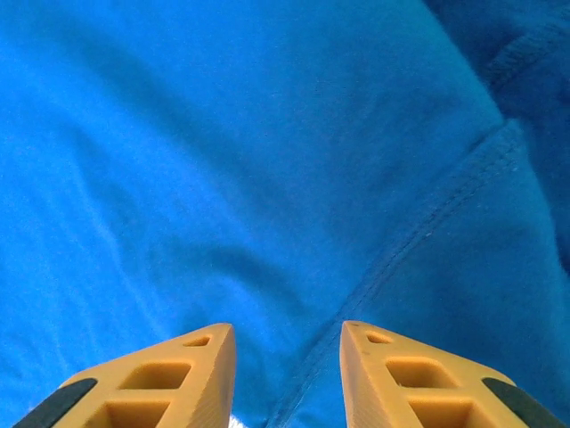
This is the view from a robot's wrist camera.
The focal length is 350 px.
I need the approach-axis distance from the fingertips to the blue cloth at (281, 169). Use centimetres. Tell me briefly. -> That'd be 5.2 centimeters.
What lateral correction lines the TCP up with the blue cloth? Use centimetres. Tell me briefly. -> For the blue cloth: 0.2 centimeters left.
